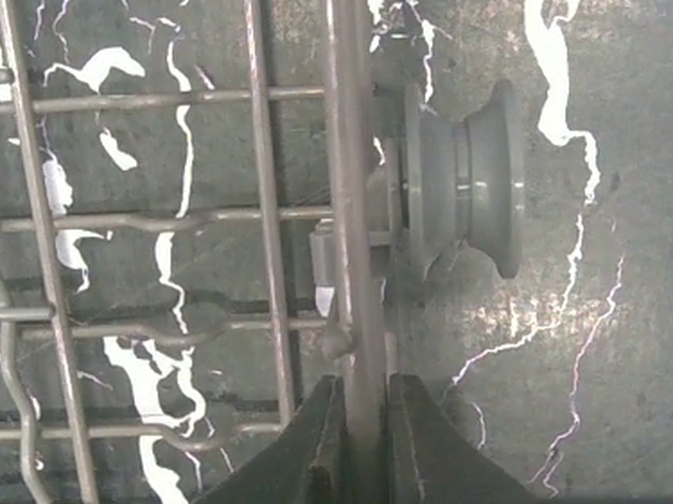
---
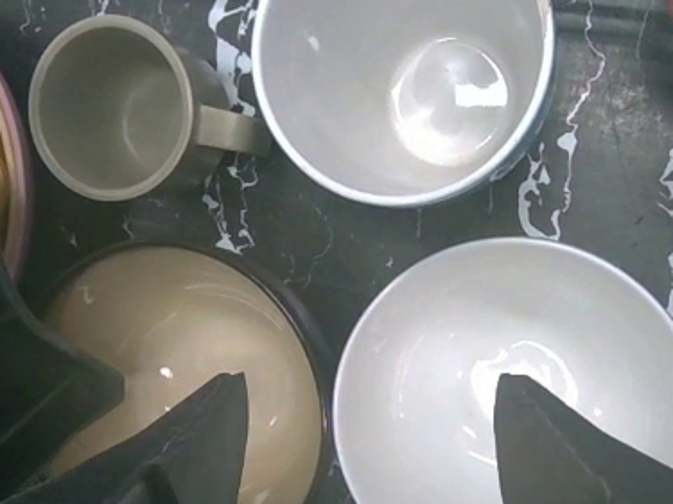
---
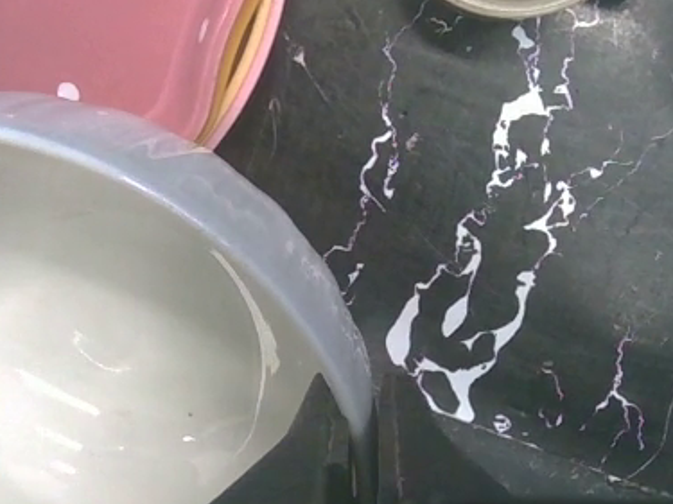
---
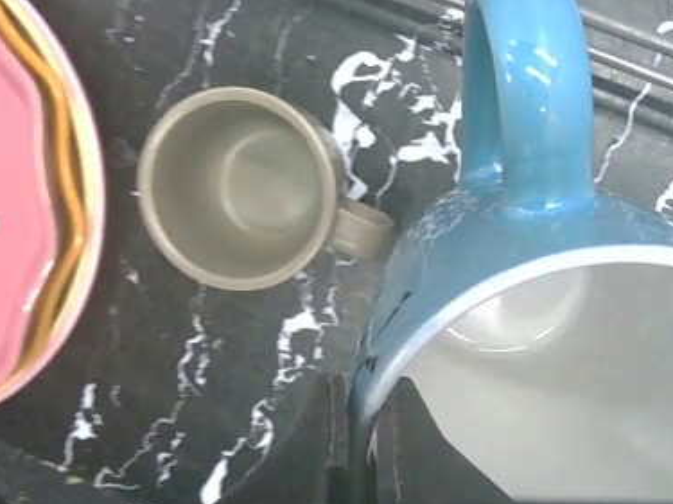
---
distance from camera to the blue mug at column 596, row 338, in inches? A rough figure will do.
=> 7 inches
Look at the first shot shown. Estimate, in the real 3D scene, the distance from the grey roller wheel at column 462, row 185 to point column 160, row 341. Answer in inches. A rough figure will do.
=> 4 inches
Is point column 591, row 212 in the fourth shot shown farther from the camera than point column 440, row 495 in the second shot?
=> No
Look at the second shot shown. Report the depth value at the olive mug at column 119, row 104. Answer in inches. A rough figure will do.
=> 13 inches
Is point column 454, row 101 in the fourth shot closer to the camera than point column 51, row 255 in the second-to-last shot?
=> No
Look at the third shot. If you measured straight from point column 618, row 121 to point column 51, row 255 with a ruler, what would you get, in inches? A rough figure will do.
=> 7 inches
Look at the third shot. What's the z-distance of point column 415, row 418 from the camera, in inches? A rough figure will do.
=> 4 inches
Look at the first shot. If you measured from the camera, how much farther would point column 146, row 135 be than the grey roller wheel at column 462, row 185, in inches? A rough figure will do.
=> 2 inches
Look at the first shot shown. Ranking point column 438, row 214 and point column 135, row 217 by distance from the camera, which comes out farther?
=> Point column 135, row 217
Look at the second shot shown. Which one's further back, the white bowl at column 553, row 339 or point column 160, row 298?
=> Point column 160, row 298
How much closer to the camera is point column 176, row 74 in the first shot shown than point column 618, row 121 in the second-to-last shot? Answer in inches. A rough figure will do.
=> 2 inches
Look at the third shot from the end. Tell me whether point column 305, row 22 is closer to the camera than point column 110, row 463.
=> No
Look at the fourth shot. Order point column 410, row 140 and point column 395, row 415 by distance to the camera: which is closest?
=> Point column 395, row 415
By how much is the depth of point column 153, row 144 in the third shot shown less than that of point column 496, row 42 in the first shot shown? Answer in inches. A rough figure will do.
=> 3 inches
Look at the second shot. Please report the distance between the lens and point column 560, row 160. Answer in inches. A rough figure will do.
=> 12 inches
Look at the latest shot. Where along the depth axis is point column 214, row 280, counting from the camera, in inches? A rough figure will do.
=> 10 inches
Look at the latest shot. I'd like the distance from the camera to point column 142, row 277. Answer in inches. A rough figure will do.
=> 13 inches
